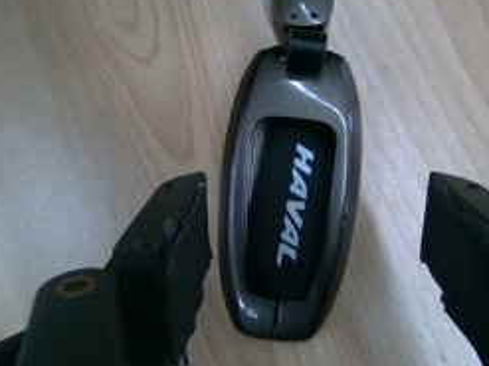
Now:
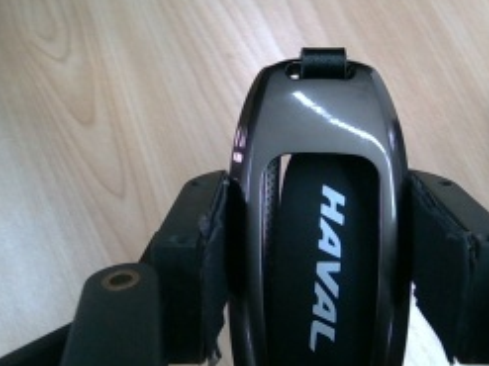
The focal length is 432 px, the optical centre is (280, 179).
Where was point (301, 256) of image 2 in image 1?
moved
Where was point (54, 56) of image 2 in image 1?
[135, 54]
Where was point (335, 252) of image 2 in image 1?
moved
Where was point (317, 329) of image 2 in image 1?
moved
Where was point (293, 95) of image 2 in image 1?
moved
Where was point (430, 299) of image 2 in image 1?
on the gripper
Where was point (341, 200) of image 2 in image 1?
moved
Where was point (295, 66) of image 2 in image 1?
on the gripper
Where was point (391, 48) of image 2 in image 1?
out of view
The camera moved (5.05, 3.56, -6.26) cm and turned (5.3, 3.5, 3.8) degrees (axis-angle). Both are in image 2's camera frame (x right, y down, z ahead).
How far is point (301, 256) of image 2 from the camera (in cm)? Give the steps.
Same point in image 1: it moved, so can't triangulate
Estimated depth ≈ 8.5 cm
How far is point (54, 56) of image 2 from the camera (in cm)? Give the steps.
Same point in image 1: (135, 54)
Lens distortion: small
Corrected for the turn = (135, 54) rotated by (-5.3, -3.5, -3.8) degrees = (102, 105)
Parallax in y = 105 - 56 = 49 px
Pixels from centre = 105 - 179 = -74 px
Depth = (focal length · move down - pixels from centre · move ahead) / parallax = (432 · 3.56 - (-74) · (-6.26)) / 49 = (1537.92 - 463.24) / 49 = 1074.68 / 49 = 21.9 cm
